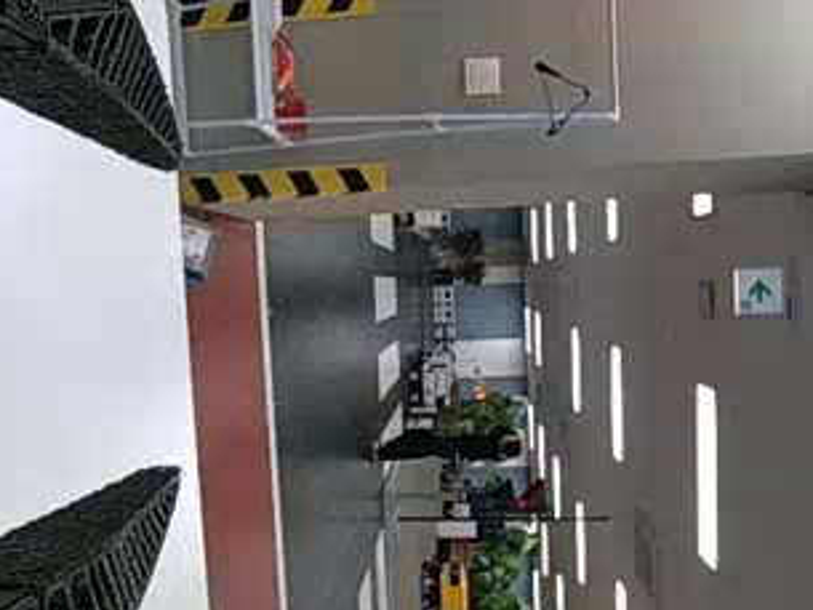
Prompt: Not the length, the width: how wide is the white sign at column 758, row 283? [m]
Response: 0.24 m

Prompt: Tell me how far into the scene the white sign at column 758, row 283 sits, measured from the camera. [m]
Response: 2.86 m

